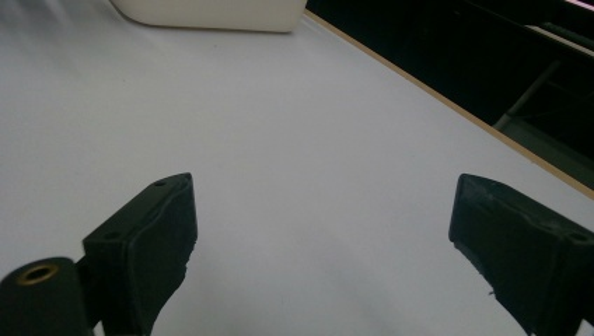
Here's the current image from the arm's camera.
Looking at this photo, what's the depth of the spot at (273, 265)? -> Close to 163 millimetres.
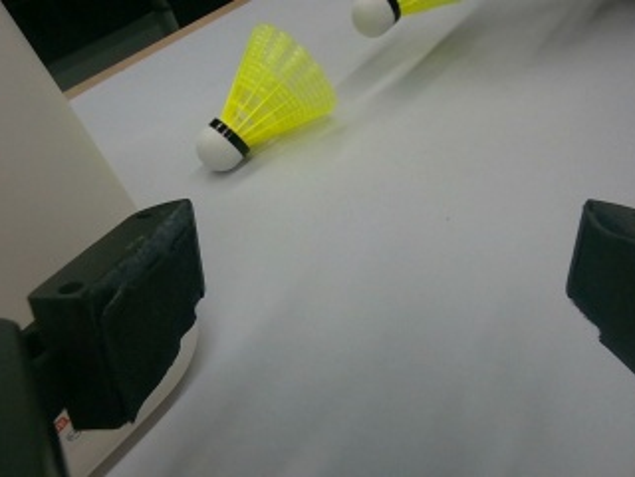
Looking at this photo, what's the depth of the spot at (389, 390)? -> Close to 140 millimetres.
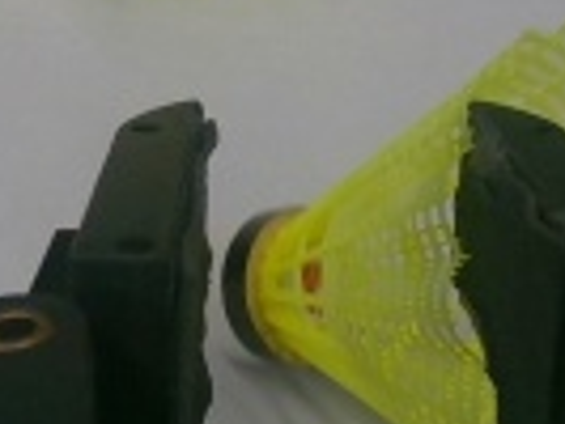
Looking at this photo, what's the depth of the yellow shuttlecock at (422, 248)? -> Close to 114 millimetres.
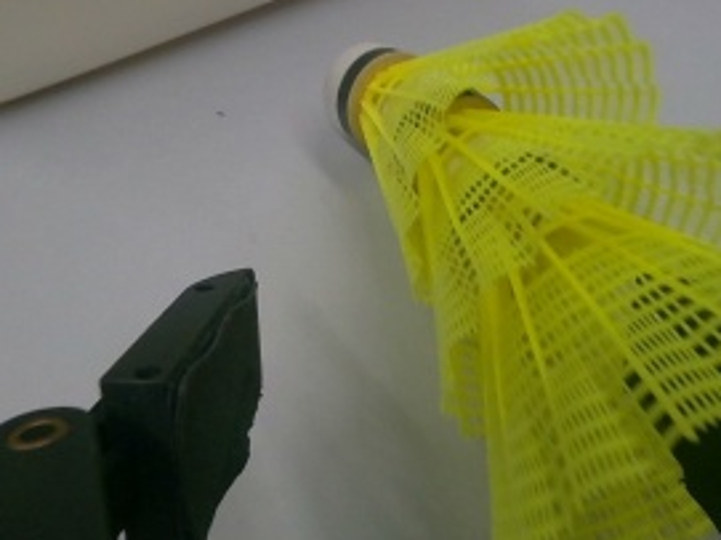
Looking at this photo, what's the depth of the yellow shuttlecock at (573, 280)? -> Close to 71 millimetres.
